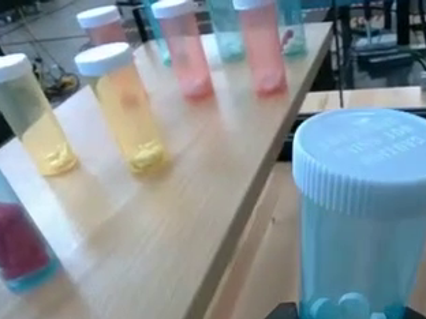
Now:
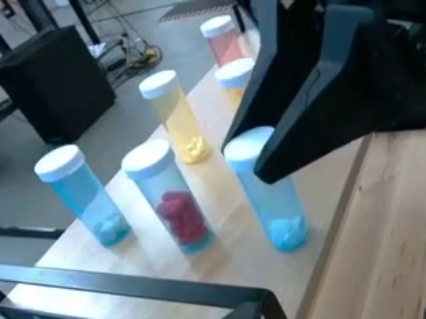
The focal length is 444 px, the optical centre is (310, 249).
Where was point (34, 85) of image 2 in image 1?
out of view
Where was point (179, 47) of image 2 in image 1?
hidden
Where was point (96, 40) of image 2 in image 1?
hidden
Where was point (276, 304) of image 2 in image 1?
out of view
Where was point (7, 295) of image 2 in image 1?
out of view
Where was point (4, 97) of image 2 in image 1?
out of view
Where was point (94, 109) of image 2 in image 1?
out of view
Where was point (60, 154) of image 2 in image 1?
out of view
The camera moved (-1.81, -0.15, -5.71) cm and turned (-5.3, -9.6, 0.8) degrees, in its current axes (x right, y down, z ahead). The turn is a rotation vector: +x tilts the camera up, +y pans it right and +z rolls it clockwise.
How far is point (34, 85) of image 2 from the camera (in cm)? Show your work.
In image 1: out of view, so can't triangulate
Estimated depth ≈ 255.2 cm
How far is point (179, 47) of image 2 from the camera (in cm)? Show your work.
In image 1: hidden, so can't triangulate
Estimated depth ≈ 355.1 cm
